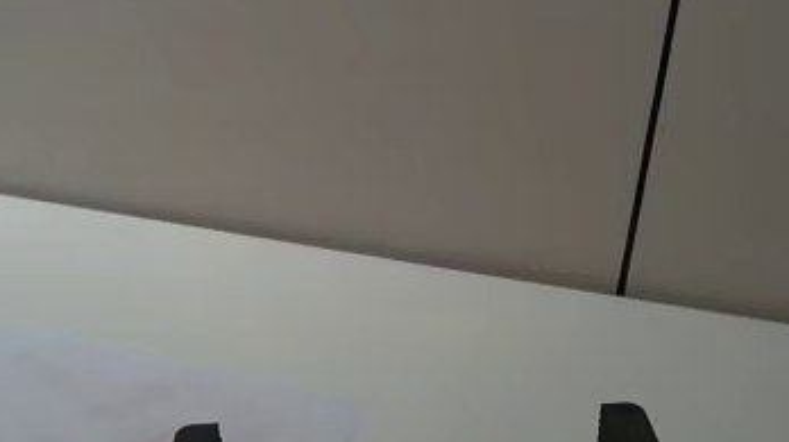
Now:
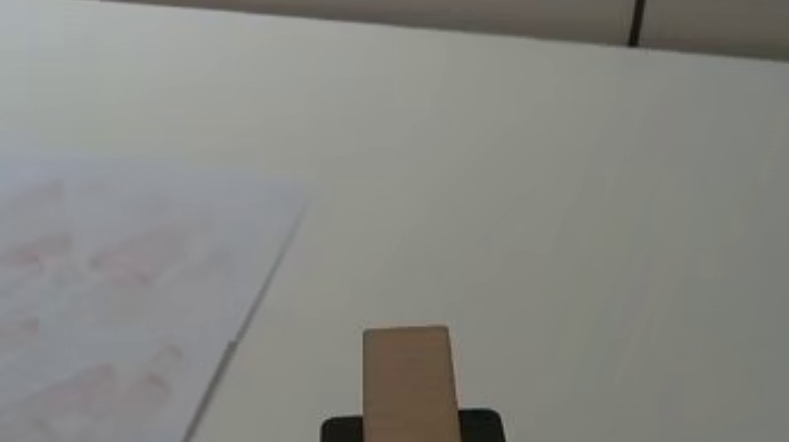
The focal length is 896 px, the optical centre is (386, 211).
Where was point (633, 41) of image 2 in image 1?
[621, 290]
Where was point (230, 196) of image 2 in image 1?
[302, 403]
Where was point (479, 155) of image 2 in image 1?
[497, 381]
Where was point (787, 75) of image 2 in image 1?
[744, 329]
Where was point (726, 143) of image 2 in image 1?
[693, 384]
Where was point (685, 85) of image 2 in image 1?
[662, 331]
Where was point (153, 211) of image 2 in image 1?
[242, 412]
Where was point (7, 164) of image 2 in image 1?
[125, 364]
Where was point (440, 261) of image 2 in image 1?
out of view
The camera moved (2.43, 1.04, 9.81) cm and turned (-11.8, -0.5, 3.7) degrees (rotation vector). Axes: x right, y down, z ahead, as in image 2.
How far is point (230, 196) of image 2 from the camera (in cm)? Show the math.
Match in image 1: (302, 403)
Lens distortion: small
With the camera's turn undone = (302, 403) rotated by (11.8, 0.5, -3.7) degrees = (318, 220)
Shift in x = 318 - 230 = 88 px
Pixels from centre = 318 - 386 = -68 px
Depth = (focal length * move right - pixels from centre * move ahead) / shift = (896 * 2.43 - (-68) * 9.81) / 88 = (2177.28 - (-667.08)) / 88 = 2844.36 / 88 = 32.3 cm
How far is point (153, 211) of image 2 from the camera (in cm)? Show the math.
Match in image 1: (242, 412)
Lens distortion: small
With the camera's turn undone = (242, 412) rotated by (11.8, 0.5, -3.7) degrees = (261, 233)
Shift in x = 261 - 153 = 108 px
Pixels from centre = 261 - 386 = -125 px
Depth = (focal length * move right - pixels from centre * move ahead) / shift = (896 * 2.43 - (-125) * 9.81) / 108 = (2177.28 - (-1226.25)) / 108 = 3403.53 / 108 = 31.5 cm
